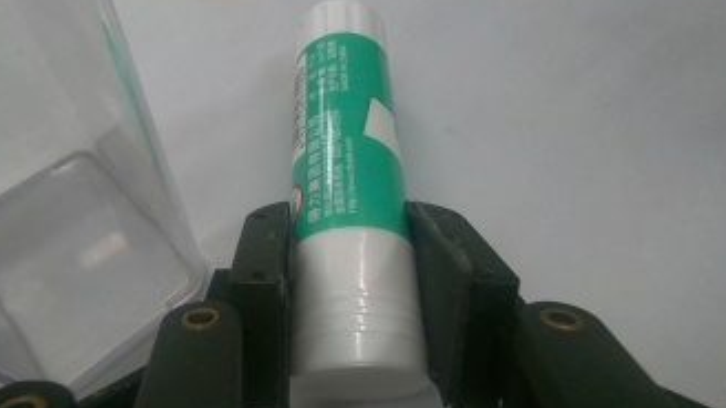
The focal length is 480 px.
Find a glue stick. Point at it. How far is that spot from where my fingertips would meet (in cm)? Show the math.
Where the fingertips would meet: at (343, 245), depth ≈ 11.2 cm
Glue stick: at (357, 338), depth ≈ 7.2 cm
Forward = object depth − fingertip depth = 7.2 − 11.2 = -4.0 cm
Right of the fingertips ≈ -0.1 cm
Down from the fingertips ≈ 1.3 cm
Straight-line distance = √(forward² + right² + down²) = √((-4.0)² + (-0.1)² + 1.3²) = 4.2 cm
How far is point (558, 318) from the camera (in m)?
0.066
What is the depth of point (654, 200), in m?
0.122
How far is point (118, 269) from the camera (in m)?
0.113
